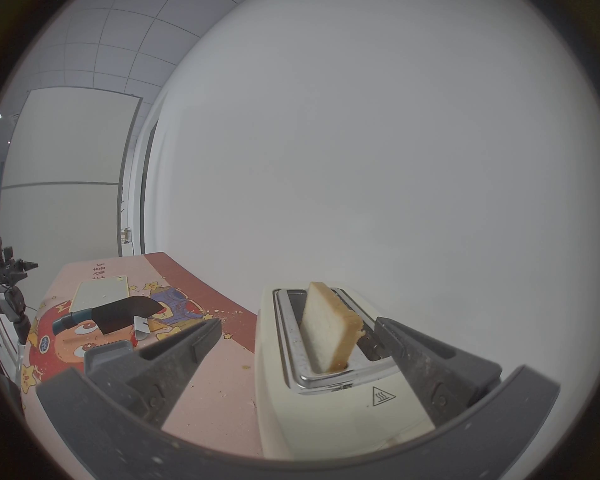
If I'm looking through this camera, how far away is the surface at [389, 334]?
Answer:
77 mm from the camera.
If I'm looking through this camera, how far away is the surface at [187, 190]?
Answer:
541 mm from the camera.
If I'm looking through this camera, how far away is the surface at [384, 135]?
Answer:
203 mm from the camera.
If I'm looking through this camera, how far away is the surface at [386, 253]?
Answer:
225 mm from the camera.
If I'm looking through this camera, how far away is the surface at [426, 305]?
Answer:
196 mm from the camera.
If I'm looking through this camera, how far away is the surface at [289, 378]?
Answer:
85 mm from the camera.
